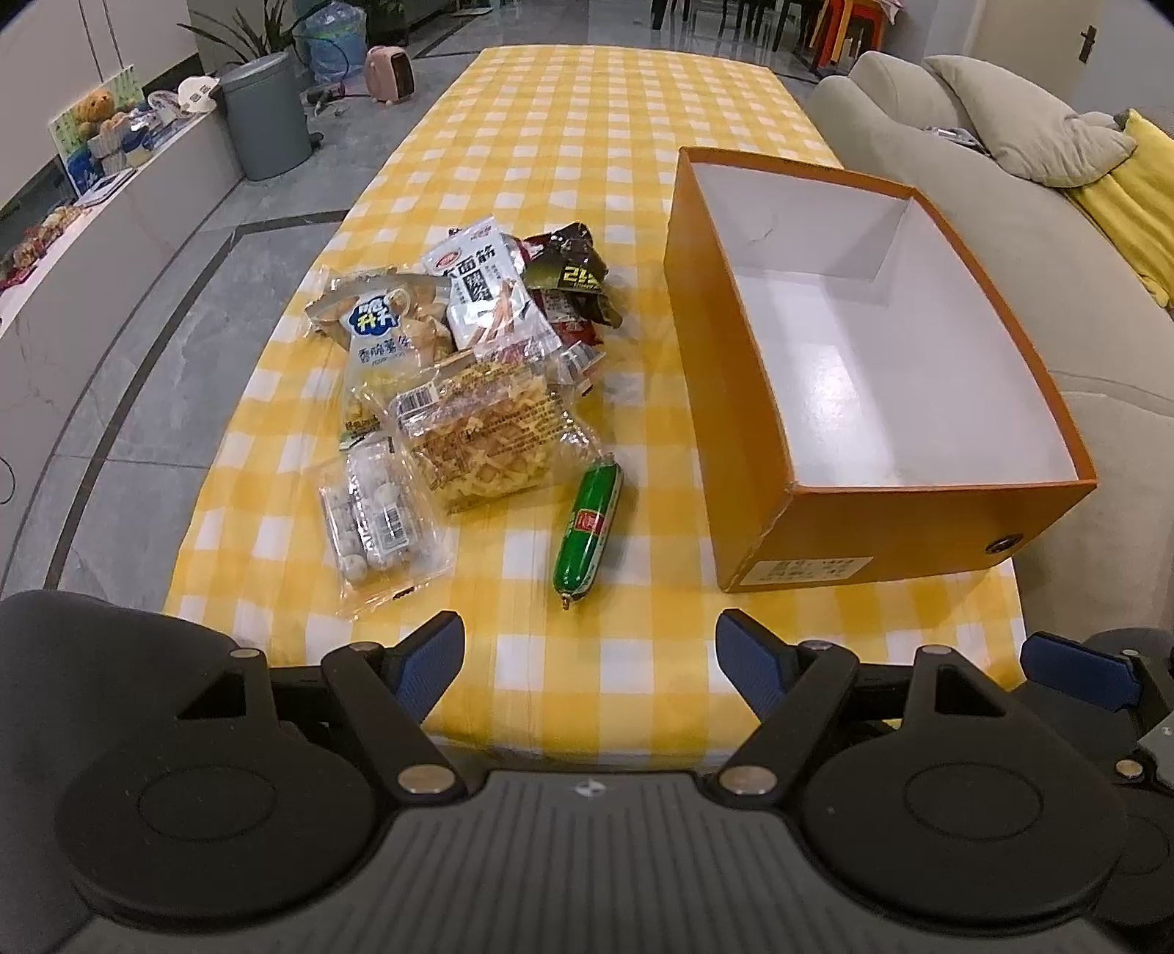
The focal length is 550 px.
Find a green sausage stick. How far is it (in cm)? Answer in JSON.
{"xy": [596, 498], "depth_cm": 30.6}
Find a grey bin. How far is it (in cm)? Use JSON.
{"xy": [263, 100], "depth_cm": 107.7}
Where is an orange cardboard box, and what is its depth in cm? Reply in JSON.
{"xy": [882, 425], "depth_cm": 35.9}
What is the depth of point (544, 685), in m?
0.268
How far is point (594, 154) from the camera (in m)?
0.538
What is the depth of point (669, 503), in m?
0.321
